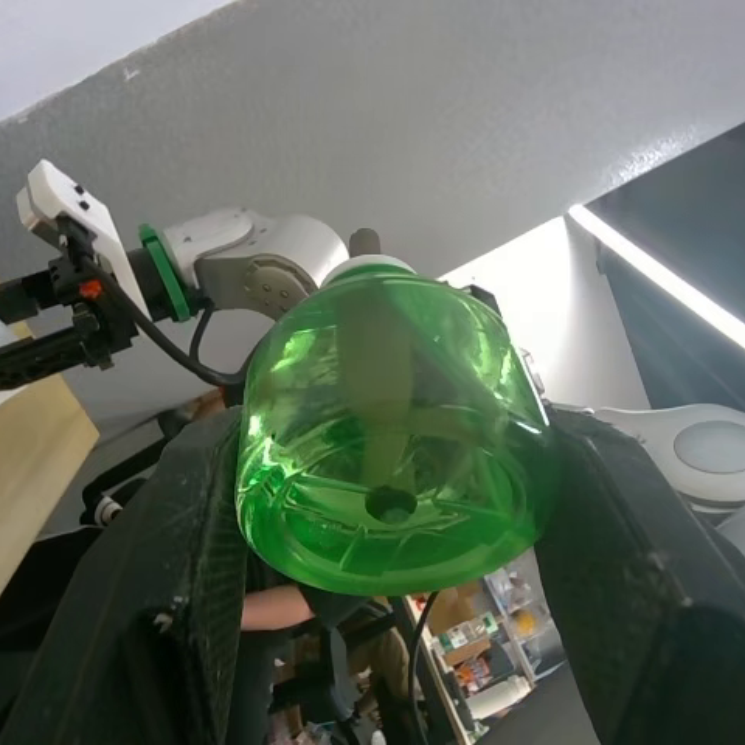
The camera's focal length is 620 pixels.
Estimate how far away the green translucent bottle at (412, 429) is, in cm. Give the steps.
Physical span ≈ 3.9 cm
Edges: (242, 429), (548, 429)
Span in the image = 548 − 242 = 306 px
Depth = focal length × physical span / span in the image = 620 × 3.9 / 306 = 7.9 cm
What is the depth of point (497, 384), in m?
0.080
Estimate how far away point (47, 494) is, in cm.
44.4
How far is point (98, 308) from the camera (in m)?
0.353
